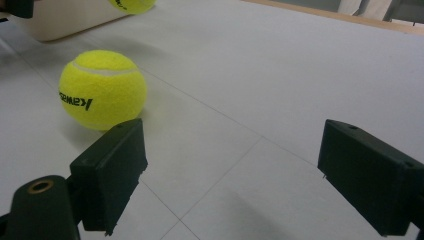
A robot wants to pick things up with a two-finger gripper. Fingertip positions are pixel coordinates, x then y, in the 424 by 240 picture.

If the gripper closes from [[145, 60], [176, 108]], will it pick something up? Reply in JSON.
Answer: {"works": false, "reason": "misses"}

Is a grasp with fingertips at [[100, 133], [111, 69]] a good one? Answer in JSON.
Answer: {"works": true}

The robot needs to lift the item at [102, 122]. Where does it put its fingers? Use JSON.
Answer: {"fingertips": [[50, 102], [160, 89]]}

